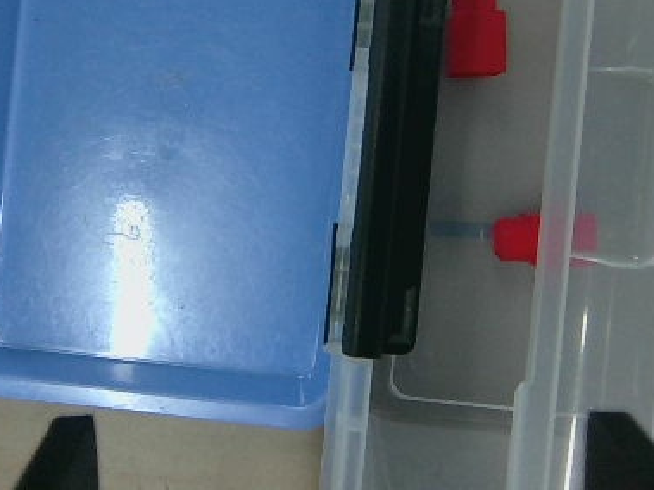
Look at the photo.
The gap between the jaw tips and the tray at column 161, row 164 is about 14.8 inches.
